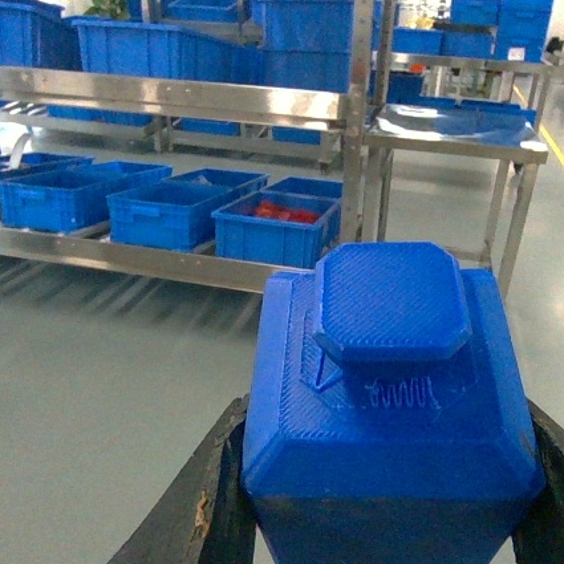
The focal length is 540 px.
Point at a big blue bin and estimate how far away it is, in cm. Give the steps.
Location: (393, 471)
Endpoints: (247, 420), (530, 420)
Size in the image = 530 - 247 = 283 px
True size ~ 4.1 cm
Depth = focal length * true size / size in the image = 540 * 4.1 / 283 = 7.8 cm
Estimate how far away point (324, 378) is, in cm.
7.8
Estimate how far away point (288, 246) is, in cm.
169.8
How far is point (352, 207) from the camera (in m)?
1.699
